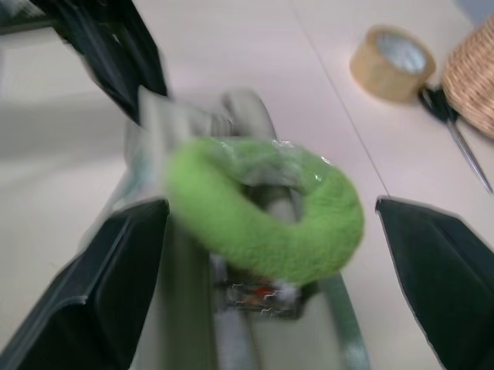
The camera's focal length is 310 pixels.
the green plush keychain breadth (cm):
6.6
